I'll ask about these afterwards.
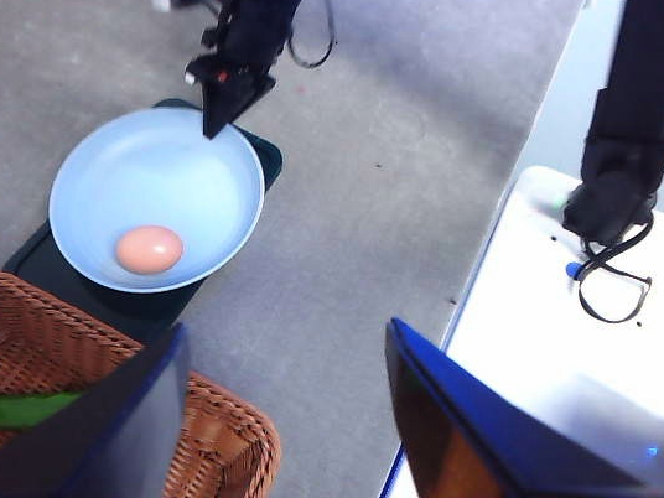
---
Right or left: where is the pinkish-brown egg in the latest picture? left
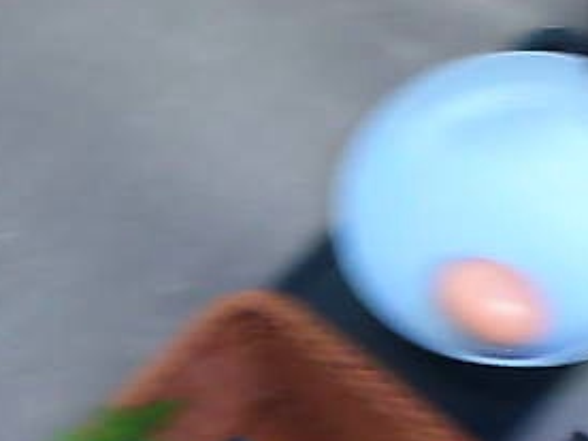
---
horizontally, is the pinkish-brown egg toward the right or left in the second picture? right
